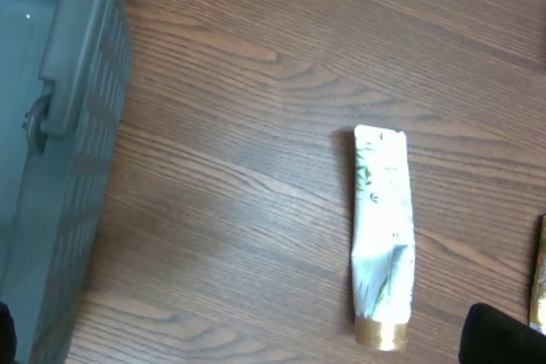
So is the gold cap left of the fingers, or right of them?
Confirmed: right.
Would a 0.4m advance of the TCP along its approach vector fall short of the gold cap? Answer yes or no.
no
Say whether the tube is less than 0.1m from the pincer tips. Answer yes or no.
no
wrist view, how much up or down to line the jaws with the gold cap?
Offset is 0.233m down.
